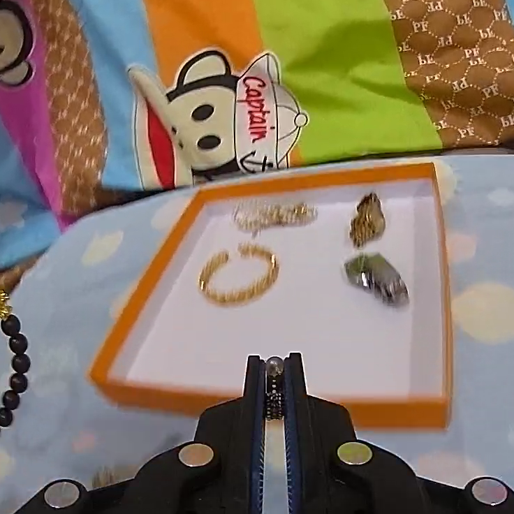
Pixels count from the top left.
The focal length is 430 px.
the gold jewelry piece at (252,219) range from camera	0.368 meters.
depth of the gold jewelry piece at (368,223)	0.313 meters.
